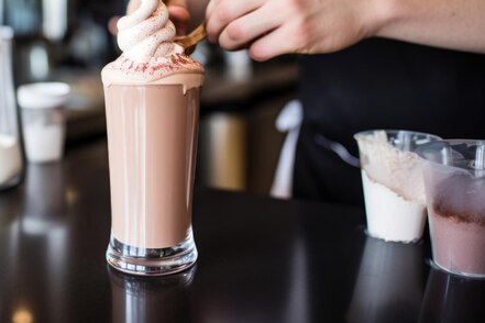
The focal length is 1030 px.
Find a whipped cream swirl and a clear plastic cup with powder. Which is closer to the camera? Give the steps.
Whipped cream swirl: pixel (147, 28), depth ≈ 84.5 cm
Clear plastic cup with powder: pixel (393, 184), depth ≈ 94.2 cm
Comparison: 84.5 < 94.2
Closer to the camera: whipped cream swirl
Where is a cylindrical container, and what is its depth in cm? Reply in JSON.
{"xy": [153, 174], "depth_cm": 85.9}
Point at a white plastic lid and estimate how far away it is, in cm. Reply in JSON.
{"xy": [43, 95], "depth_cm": 125.9}
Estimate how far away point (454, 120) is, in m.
1.172
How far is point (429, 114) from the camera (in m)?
1.185
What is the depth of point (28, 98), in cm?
126.3
